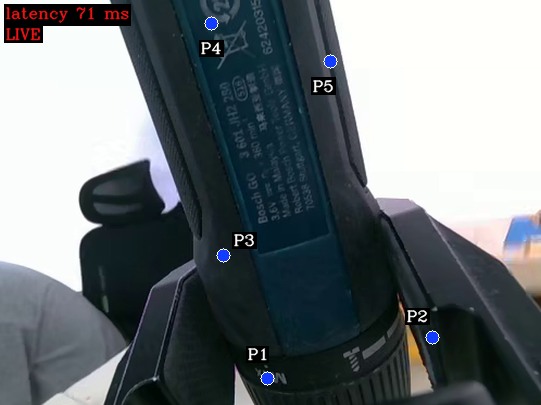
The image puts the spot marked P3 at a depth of 2.8 inches.
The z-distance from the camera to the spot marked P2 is 2.3 inches.
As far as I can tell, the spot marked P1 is 3.1 inches from the camera.
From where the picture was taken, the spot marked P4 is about 2.4 inches away.
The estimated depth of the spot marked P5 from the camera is 2.6 inches.
